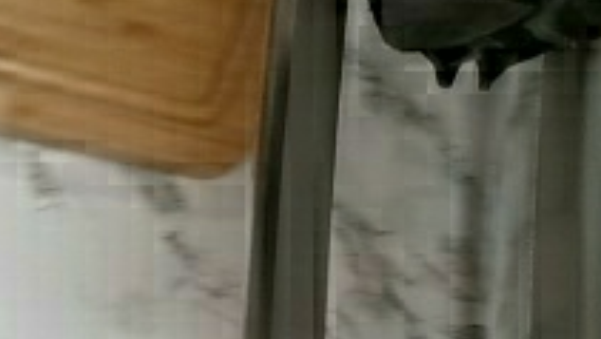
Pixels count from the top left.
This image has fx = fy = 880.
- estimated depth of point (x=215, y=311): 326 mm
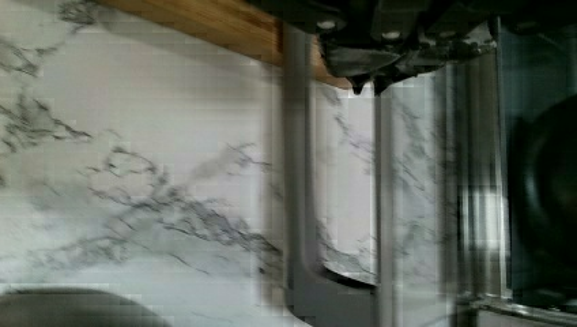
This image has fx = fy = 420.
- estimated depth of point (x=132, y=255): 217 mm
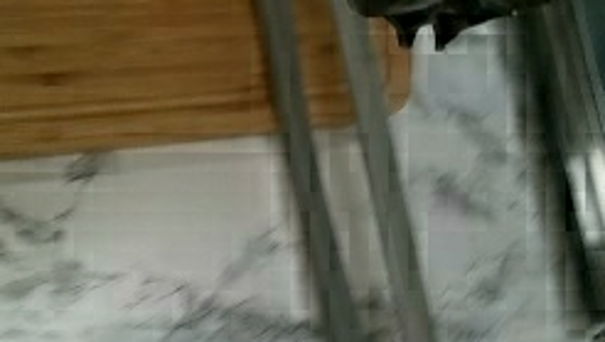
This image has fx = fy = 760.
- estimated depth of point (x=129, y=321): 406 mm
